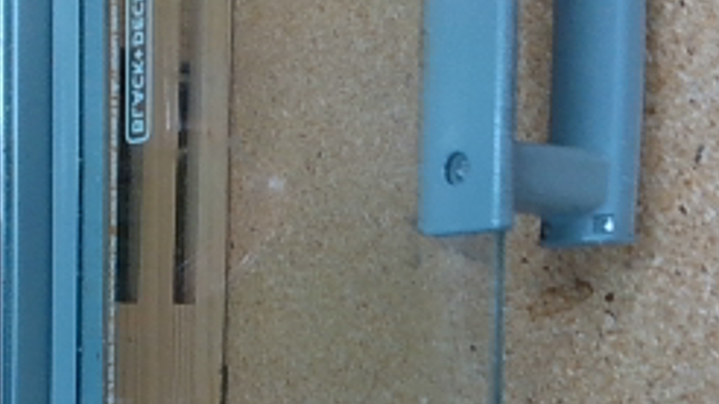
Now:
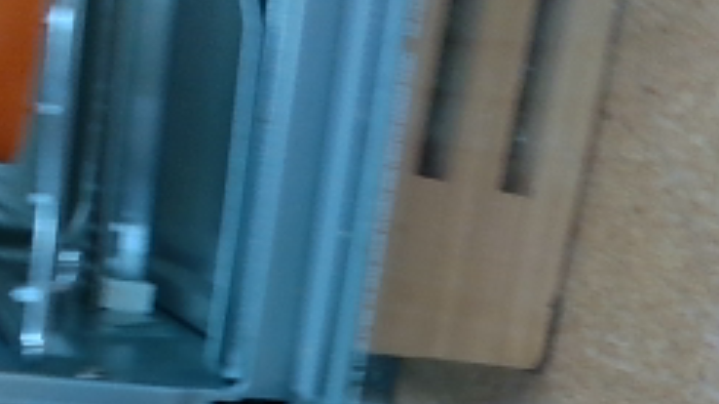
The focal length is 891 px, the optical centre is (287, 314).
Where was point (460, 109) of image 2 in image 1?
[134, 255]
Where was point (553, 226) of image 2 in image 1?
[211, 320]
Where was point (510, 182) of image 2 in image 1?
[178, 297]
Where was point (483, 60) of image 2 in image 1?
[144, 221]
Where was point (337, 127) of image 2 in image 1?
[53, 279]
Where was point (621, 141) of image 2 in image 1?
[241, 260]
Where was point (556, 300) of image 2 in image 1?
[223, 367]
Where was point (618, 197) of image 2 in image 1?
[246, 296]
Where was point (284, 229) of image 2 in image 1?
[27, 352]
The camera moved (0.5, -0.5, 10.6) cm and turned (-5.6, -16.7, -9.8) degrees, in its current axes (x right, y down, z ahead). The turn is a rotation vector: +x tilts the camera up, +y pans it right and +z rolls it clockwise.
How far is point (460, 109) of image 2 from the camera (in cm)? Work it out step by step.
Match in image 1: (134, 255)
Lens distortion: small
Without the rotation = (134, 255) rotated by (5.6, 16.7, 9.8) degrees = (414, 164)
Shift in y = 164 − 109 = 55 px
Pixels from centre = 164 − 314 = -150 px
Depth = (focal length × move down − pixels from centre × move ahead) / shift = (891 × (-0.5) − (-150) × 10.6) / 55 = (-445.5 − (-1590)) / 55 = 1144.5 / 55 = 20.8 cm
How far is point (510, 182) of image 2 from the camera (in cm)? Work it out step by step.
Match in image 1: (178, 297)
Lens distortion: small
Without the rotation = (178, 297) rotated by (5.6, 16.7, 9.8) degrees = (451, 213)
Shift in x = 451 − 510 = -59 px
Pixels from centre = 451 − 287 = 164 px
Depth = (focal length × move right − pixels from centre × move ahead) / shift = (891 × 0.5 − 164 × 10.6) / (-59) = (445.5 − 1738.4) / (-59) = -1292.9 / (-59) = 21.9 cm
